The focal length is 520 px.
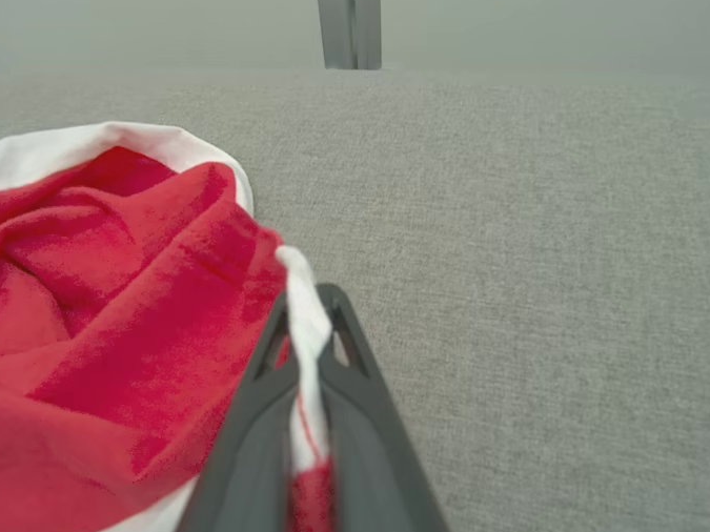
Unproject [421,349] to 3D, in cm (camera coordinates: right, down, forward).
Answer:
(2.2, 2.8, 18.2)

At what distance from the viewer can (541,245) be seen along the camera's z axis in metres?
0.216

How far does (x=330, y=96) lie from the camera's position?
33.4 cm

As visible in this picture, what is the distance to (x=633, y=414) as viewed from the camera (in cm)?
16.3

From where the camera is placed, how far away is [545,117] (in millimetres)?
294

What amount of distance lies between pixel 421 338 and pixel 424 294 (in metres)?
0.020

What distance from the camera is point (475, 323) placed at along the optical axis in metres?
0.189

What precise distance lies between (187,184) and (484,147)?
0.490ft

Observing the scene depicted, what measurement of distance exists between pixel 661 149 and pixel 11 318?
0.285 m

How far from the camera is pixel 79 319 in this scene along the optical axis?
0.166m

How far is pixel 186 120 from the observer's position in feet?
1.028

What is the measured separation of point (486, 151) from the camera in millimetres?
267

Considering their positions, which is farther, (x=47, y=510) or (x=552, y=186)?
(x=552, y=186)

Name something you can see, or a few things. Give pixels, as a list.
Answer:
- leg hem (302, 305)

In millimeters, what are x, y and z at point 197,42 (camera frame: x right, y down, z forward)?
(-213, -305, 684)

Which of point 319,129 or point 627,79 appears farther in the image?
point 627,79

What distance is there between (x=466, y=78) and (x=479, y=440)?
0.258m

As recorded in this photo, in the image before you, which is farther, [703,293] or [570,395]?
[703,293]
